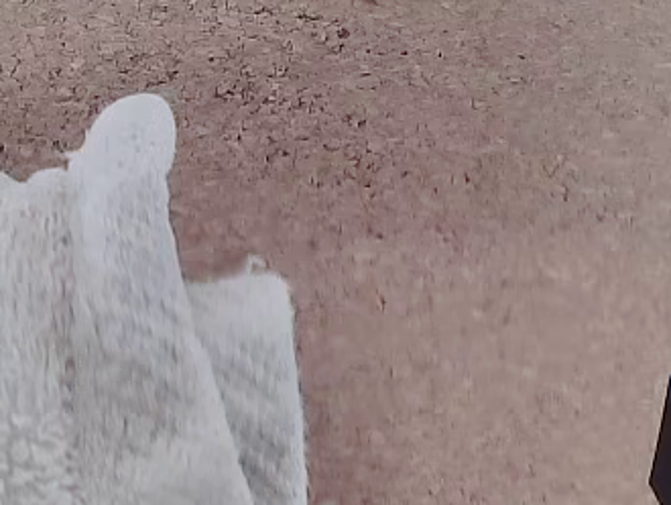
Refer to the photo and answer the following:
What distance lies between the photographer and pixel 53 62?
0.171 metres

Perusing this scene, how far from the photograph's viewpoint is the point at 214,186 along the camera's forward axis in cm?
16.9

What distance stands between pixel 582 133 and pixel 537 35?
1.8 centimetres

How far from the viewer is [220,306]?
0.528ft

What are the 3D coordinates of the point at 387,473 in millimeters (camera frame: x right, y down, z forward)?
(8, 32, 161)

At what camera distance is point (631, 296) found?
170 mm

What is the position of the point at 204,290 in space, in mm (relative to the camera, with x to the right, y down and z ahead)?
(-19, 5, 163)

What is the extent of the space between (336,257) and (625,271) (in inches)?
1.80

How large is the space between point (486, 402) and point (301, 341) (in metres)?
0.029

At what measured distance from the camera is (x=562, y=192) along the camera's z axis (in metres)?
0.173

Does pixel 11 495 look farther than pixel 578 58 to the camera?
No

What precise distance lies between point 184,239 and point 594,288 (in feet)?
0.208

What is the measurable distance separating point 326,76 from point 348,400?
0.050 m

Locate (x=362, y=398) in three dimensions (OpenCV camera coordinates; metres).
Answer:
(0.004, 0.021, 0.163)

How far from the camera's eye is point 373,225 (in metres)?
0.169

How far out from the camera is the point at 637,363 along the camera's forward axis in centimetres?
16.8

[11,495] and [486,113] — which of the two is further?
[486,113]

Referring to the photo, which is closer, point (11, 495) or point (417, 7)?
point (11, 495)

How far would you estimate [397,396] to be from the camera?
6.45 inches

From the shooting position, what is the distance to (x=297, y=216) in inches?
6.64

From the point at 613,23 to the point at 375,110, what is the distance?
0.147ft
